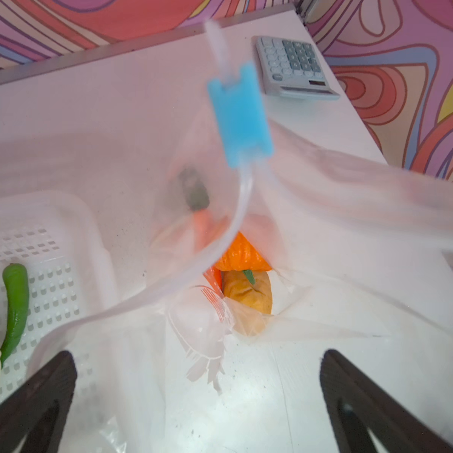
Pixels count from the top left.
fingertip closer (the pumpkin at column 249, row 261 or the small green pepper at column 15, row 276): the pumpkin
